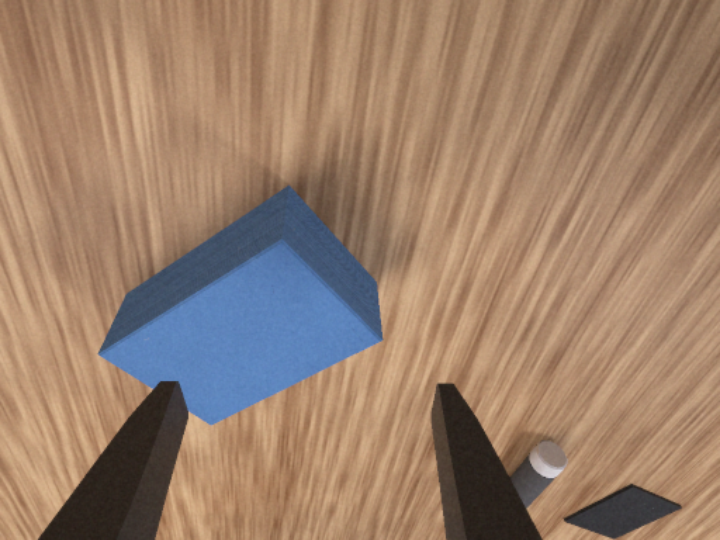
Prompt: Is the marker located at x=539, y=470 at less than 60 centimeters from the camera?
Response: Yes

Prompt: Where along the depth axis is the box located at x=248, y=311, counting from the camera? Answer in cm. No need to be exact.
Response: 17 centimeters

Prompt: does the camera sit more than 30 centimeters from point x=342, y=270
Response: No

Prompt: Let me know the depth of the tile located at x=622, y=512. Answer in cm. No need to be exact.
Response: 36 centimeters

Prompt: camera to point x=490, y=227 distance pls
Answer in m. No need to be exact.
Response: 0.20 meters

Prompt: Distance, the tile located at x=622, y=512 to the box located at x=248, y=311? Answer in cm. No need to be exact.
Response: 33 centimeters

